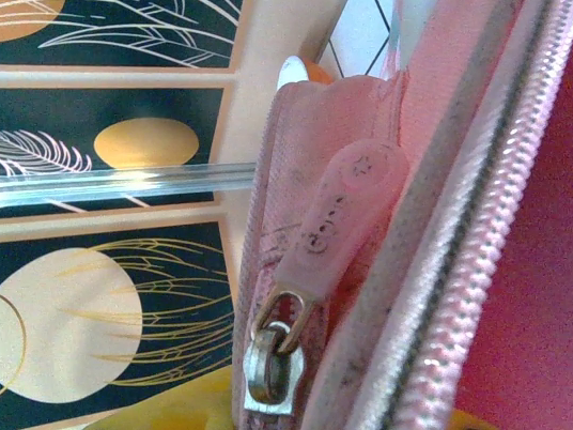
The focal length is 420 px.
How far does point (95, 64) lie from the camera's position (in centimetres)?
56.1

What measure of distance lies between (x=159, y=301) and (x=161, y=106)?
334mm

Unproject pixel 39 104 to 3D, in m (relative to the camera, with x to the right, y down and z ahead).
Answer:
(-0.355, -0.159, 0.595)

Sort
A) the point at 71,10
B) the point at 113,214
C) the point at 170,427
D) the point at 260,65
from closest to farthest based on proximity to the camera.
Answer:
the point at 170,427 → the point at 71,10 → the point at 260,65 → the point at 113,214

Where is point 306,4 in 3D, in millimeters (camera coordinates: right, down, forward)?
(25, -268, 548)

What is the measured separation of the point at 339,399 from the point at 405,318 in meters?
0.015

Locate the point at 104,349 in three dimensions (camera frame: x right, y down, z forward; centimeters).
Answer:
(-30.4, 22.3, 68.2)

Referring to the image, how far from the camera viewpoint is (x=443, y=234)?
0.064 meters

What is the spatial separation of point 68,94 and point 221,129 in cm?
25.2

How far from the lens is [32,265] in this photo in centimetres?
70.2

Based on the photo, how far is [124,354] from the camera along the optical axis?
0.686 metres

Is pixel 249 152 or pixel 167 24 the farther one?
pixel 249 152

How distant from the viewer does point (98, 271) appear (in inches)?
28.82

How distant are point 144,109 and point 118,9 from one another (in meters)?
0.184

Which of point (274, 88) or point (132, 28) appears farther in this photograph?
point (274, 88)

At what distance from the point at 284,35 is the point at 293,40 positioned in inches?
0.58

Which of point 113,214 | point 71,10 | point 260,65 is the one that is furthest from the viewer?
point 113,214

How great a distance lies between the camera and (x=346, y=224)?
0.264 ft

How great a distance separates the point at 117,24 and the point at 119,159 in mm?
297

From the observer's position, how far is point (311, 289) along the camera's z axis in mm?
76

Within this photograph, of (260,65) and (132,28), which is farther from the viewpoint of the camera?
(260,65)

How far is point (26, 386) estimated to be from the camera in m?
0.626

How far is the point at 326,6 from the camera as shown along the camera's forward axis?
0.553 meters
